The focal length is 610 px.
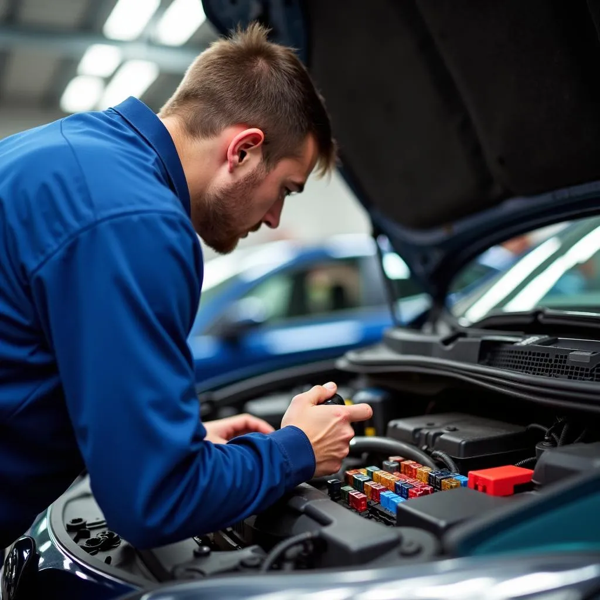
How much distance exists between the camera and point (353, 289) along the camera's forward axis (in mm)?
4254

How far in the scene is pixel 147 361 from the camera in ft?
3.12

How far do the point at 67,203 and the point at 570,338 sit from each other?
119 cm

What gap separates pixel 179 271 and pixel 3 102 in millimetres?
9843

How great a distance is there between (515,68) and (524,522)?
123cm

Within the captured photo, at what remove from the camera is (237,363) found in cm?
363

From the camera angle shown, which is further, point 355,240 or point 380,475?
point 355,240

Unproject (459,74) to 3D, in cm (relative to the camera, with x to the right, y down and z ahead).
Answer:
(48, -67, 180)

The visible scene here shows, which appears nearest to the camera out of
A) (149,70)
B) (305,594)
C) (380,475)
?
(305,594)

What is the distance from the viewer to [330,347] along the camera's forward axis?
3.81 m

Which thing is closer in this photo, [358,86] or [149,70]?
[358,86]

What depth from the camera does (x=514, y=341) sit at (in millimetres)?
1589

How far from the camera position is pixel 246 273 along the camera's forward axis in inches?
160

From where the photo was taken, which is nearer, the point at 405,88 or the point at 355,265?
the point at 405,88

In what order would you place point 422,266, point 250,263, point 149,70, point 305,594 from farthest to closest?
point 149,70
point 250,263
point 422,266
point 305,594

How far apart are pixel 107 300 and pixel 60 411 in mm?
290

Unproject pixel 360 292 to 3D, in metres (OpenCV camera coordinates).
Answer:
(0.43, -0.05, 4.26)

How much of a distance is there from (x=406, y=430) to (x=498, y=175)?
0.91 m

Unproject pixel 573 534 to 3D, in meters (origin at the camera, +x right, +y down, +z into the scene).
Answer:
(0.44, 0.37, 0.97)

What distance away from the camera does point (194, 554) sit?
106 centimetres

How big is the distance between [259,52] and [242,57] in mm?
55

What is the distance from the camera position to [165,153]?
1.27 metres

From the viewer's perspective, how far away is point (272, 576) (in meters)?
0.87
